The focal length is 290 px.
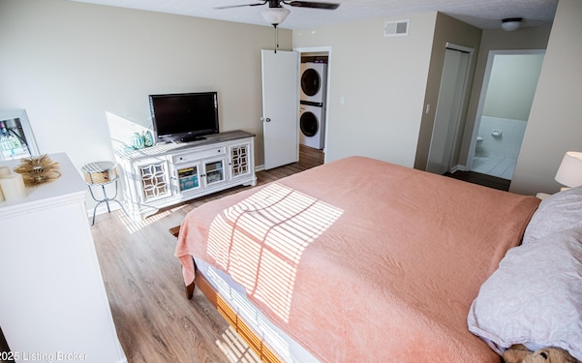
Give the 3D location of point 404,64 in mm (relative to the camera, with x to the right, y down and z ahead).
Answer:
(1396, -1439, 3515)

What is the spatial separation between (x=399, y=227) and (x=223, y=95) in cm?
333

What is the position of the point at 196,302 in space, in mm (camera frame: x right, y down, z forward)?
(-708, 906, 2183)

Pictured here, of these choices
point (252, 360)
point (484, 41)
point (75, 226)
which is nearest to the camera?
point (75, 226)

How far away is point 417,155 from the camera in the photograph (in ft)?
12.2

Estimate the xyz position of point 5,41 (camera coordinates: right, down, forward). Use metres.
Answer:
(-2.52, -1.24, 2.60)

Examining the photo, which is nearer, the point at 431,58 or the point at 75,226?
the point at 75,226

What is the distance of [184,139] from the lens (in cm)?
375

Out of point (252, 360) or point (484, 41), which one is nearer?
point (252, 360)

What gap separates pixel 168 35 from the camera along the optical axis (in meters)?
3.49

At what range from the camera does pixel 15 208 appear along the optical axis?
1199mm

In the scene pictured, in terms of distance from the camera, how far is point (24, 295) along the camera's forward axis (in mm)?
1303

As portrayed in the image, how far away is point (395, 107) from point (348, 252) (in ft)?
9.25

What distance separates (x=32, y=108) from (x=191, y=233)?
2.26m

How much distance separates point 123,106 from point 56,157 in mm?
1833

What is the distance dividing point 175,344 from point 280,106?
3702 millimetres

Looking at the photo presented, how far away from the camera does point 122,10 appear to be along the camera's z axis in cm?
311

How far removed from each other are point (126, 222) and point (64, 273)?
6.84ft

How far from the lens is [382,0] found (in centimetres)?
268

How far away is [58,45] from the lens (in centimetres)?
284

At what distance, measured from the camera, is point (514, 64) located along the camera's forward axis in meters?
5.28

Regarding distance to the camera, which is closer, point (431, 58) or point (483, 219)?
point (483, 219)

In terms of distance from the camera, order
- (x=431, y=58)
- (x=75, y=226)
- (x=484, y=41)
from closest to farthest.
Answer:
(x=75, y=226) < (x=431, y=58) < (x=484, y=41)
